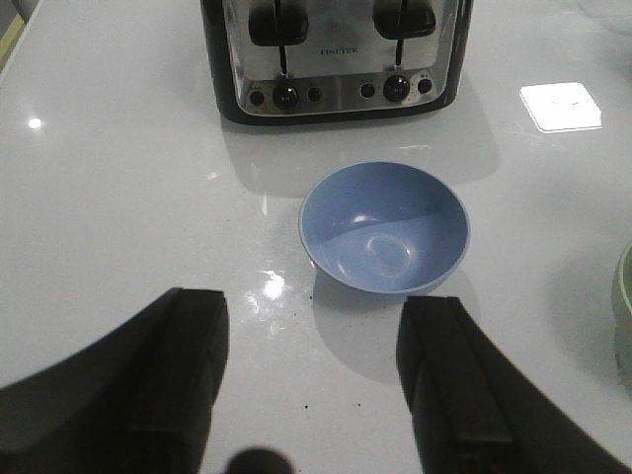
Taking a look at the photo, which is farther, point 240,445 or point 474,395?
point 240,445

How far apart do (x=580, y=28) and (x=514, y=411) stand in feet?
2.369

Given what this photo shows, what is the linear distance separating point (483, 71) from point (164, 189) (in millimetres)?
407

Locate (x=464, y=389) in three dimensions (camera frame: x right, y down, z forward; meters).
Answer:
(0.025, 0.030, 0.083)

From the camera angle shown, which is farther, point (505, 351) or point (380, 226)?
point (380, 226)

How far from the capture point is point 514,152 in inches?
20.16

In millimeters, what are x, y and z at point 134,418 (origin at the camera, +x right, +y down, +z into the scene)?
(-30, 33, 79)

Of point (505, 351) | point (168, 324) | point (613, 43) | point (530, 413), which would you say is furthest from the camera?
point (613, 43)

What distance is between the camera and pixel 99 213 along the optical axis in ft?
1.557

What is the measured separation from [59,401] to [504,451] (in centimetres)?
6.5

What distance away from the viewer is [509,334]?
384mm

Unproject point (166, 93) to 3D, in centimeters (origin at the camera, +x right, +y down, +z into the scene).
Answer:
(-18.4, -14.9, 59.4)

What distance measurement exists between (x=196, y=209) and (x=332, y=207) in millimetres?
140

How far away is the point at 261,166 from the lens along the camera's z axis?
51.0 centimetres

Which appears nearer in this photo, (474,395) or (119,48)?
(474,395)

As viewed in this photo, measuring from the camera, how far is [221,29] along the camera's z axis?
0.448 meters

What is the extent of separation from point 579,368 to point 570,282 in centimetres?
7.6

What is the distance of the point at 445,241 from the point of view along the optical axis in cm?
39.8

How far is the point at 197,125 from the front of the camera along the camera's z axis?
554mm

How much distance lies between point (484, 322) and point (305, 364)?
0.483ft

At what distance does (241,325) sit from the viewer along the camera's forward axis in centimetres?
39.4

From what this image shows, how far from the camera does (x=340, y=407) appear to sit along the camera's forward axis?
1.155 feet

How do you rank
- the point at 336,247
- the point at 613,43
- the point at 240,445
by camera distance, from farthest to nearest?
the point at 613,43 > the point at 336,247 > the point at 240,445
